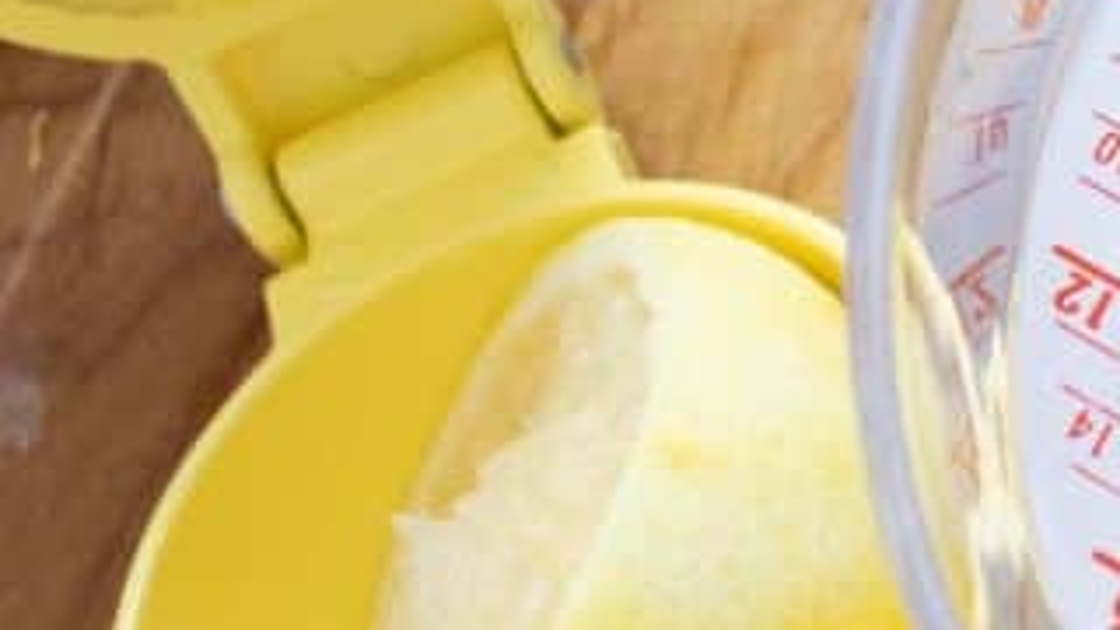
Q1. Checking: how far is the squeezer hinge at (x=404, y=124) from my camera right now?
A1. About 47.5 centimetres.

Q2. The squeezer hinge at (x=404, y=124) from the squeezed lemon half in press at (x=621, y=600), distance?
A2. About 5.3 centimetres.

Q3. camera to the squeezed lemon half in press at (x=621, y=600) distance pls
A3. About 44.3 centimetres.

